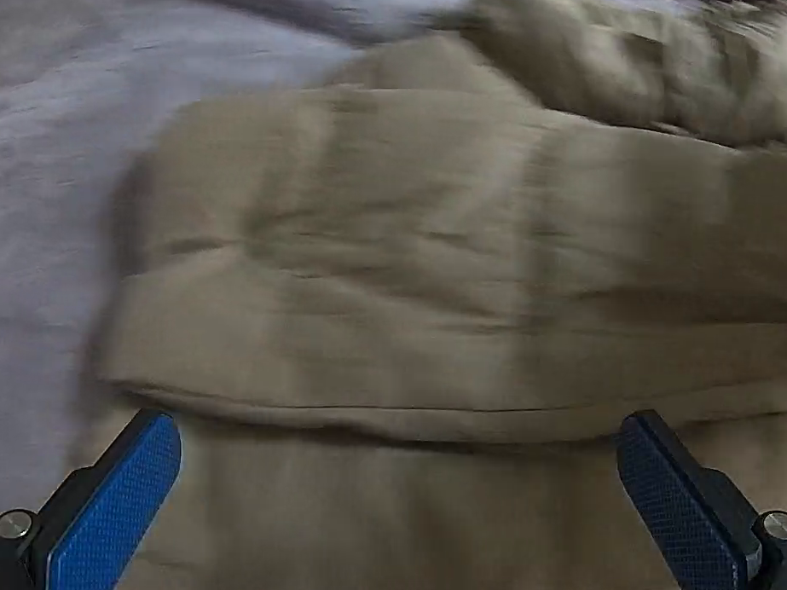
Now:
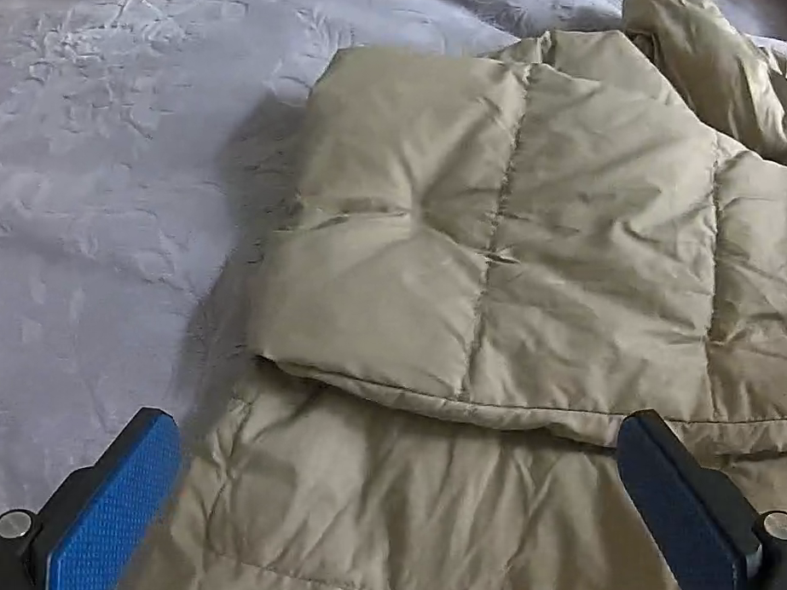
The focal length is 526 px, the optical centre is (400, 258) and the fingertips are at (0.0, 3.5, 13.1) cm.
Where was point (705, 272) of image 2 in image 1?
[510, 259]
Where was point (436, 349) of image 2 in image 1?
[242, 363]
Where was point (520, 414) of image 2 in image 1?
[316, 414]
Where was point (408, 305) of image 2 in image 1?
[221, 327]
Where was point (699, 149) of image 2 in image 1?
[511, 135]
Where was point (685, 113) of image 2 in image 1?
[508, 99]
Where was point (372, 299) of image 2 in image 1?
[194, 325]
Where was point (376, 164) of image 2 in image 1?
[195, 207]
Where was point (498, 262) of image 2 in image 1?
[299, 279]
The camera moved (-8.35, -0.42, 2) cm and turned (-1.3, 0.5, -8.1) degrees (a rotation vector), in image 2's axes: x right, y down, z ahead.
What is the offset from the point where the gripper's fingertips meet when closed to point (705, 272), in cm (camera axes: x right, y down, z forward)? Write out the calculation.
Match in image 1: (510, 259)
Lens distortion: too large to triangulate
Estimated depth ≈ 19.2 cm
Right of the camera ≈ 12.7 cm
Down from the camera ≈ 0.6 cm
From the fingertips = (right, down, depth) - fingertips = (12.7, 0.6, 19.2) - (0.0, 3.5, 13.1) = (12.7, -2.9, 6.1) cm
Is that point where the fingertips would close? no
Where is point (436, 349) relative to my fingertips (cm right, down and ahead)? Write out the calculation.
Match in image 1: (242, 363)
Lens distortion: small
Corrected for the turn = (242, 363) rotated by (1.3, -0.5, 8.1) degrees = (225, 327)
Shift in x = 225 - 436 = -211 px
Pixels from centre = 225 - 400 = -175 px
Depth = (focal length · move right - pixels from centre · move ahead) / shift = (526 · (-8.35) - (-175) · 2) / (-211) = (-4392.1 - (-350)) / (-211) = -4042.1 / (-211) = 19.2 cm
Right of the camera = (x - centre x) · depth / focal length = (436 - 400) · 19.2 / 526 = 1.3 cm
Down from the camera = (y - centre y) · depth / focal length = (349 - 258) · 19.2 / 526 = 3.3 cm
From the fingertips = (right, down, depth) - fingertips = (1.3, 3.3, 19.2) - (0.0, 3.5, 13.1) = (1.3, -0.2, 6.1) cm
Is that point where the fingertips would close? no
